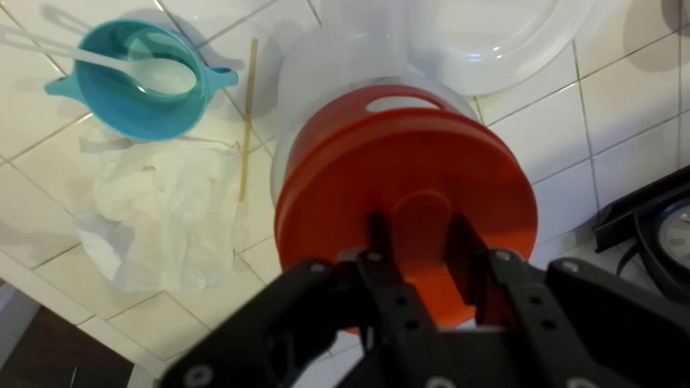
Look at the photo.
The camera is separated from the spot at [226, 166] by 16.8in.
Taking depth into account, the spot at [474, 50] and the spot at [28, 161] are 18.1in apart.
Of the spot at [28, 161] and the spot at [506, 358], the lower depth value goes to the spot at [506, 358].
In this image, the depth of the spot at [474, 50] is roughly 15.4in.
Of the spot at [577, 269] and the spot at [129, 275], the camera is closer to the spot at [577, 269].
The scene depth at the spot at [656, 285] is 19.1in.
The segment joining the spot at [129, 275] and the spot at [577, 269] has a length of 17.4in.
